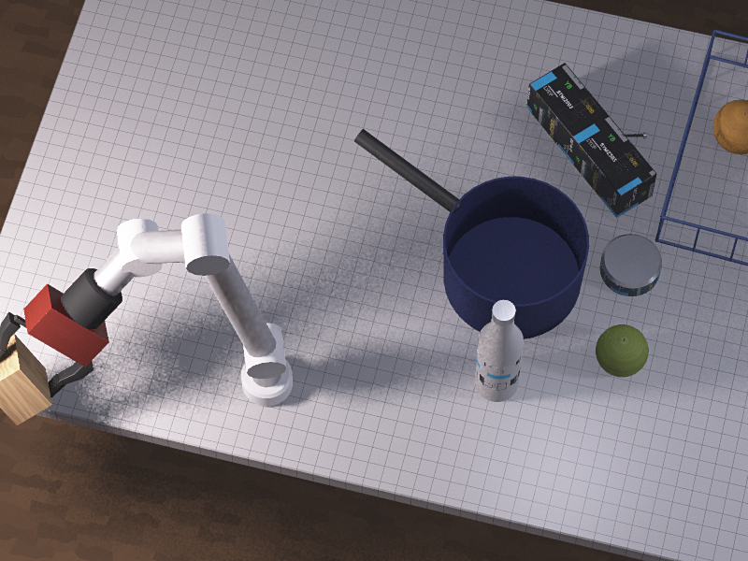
Q1. From where this photo was taken, how far away is the block seen at column 22, row 382?
A1. about 3.23 meters

Q2. Is it the case that the pot seen at column 505, row 245 is closer to the camera than point column 50, row 426?
A2. yes

Q3. What is the depth value of point column 610, row 248?
A3. about 3.46 meters

Q4. dist the bottle seen at column 499, row 354 to point column 585, row 20?
A4. about 0.65 meters

Q5. What depth would a depth sensor at the camera report for the bottle seen at column 499, row 354?
A5. about 3.26 meters

Q6. In this picture, how far from the camera is point column 280, row 119?
A6. about 3.59 meters

Q7. So how far away from us is the can seen at column 630, row 265 in this picture?
A7. about 3.45 meters

